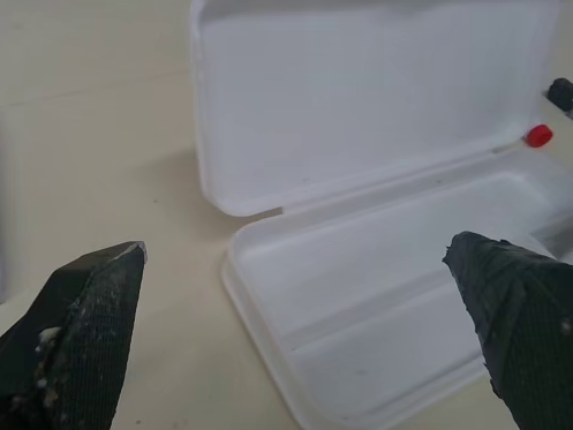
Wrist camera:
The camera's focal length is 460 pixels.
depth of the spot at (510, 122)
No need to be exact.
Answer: 10 in.
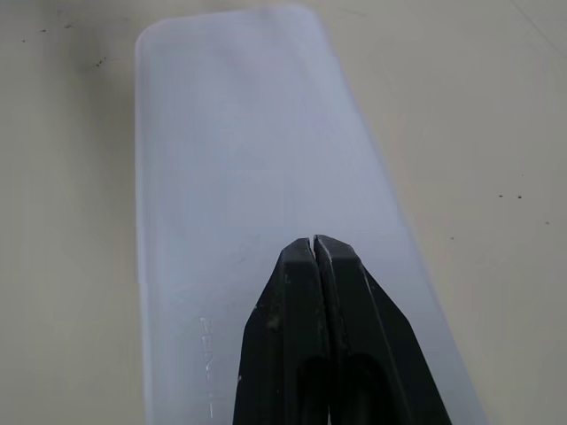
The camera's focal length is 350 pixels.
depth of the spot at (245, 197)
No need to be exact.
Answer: 5 in.
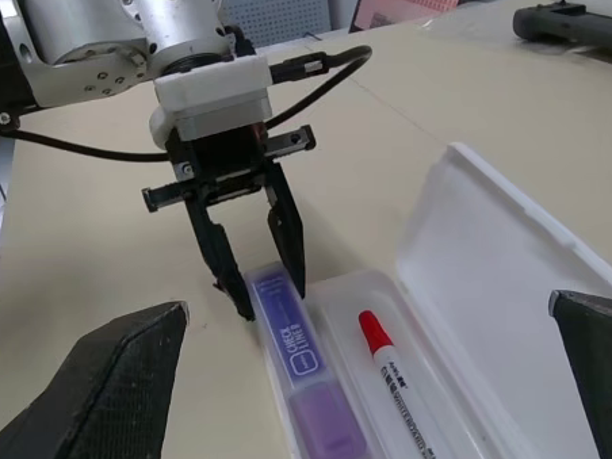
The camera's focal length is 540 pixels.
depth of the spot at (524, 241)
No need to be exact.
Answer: 9 in.
